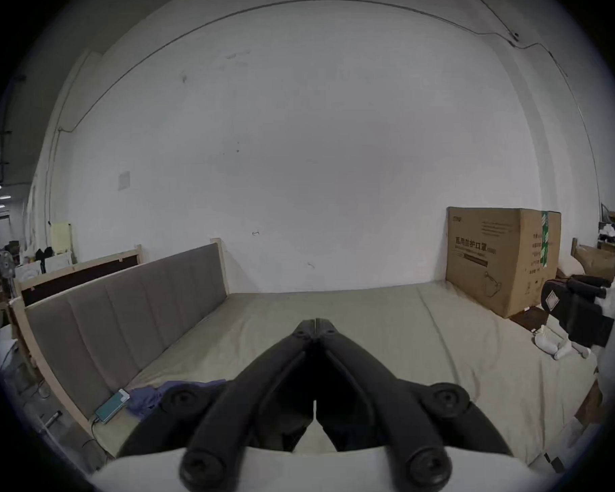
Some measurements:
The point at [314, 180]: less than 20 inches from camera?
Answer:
no
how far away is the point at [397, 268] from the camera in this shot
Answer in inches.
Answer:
44 inches
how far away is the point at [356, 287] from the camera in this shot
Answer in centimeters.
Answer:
116 centimeters
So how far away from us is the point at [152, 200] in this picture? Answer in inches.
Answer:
47 inches
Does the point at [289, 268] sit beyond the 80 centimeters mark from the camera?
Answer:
yes
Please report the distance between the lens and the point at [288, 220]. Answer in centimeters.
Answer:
113 centimeters
